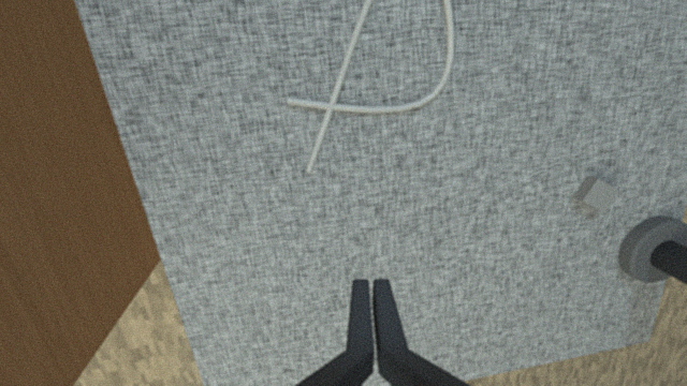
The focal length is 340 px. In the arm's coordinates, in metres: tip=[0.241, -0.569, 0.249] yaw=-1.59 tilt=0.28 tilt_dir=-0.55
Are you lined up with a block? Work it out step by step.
Block: at (596, 193)
Where the gripper would land: (313, 134)
Offset right in the picture ≈ 0.321 m
Offset up in the picture ≈ -0.077 m
Picture right, in the arm's axes = (cos(yaw), sin(yaw)) = (cos(-1.59), sin(-1.59)) = (-0.019, -1.000)
Picture up, in the arm's axes = (-sin(yaw), cos(yaw)) = (1.000, -0.019)
Move = offset right · picture right + offset up · picture up = 0.321 · (-0.019, -1.000) + (-0.077) · (1.000, -0.019) = (-0.083, -0.320) m
New position = tip + move = (0.241, -0.569) + (-0.083, -0.320) = (0.158, -0.889) m
Distance to move = √((-0.083)² + (-0.320)²) = 0.331 m
Lined up (within 0.02 m)? 0.331 ≥ 0.02, so no
